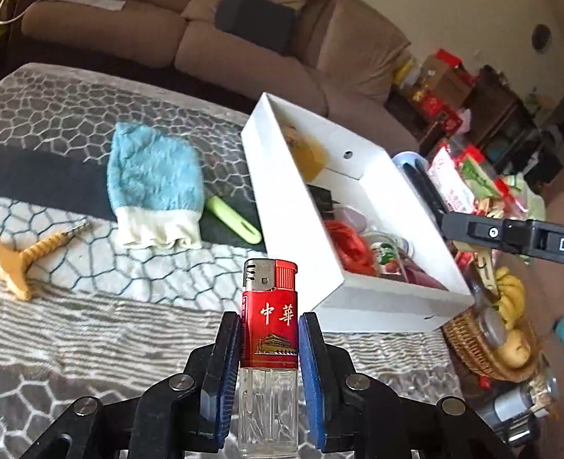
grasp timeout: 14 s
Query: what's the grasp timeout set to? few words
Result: 14 seconds
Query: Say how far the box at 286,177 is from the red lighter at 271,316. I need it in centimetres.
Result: Straight line: 28.9 cm.
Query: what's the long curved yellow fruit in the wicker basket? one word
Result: Bananas
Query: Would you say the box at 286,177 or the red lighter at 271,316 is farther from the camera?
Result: The box is the more distant one.
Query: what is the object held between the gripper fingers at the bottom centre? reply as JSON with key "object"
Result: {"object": "lighter"}
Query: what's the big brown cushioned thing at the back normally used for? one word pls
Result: Sitting
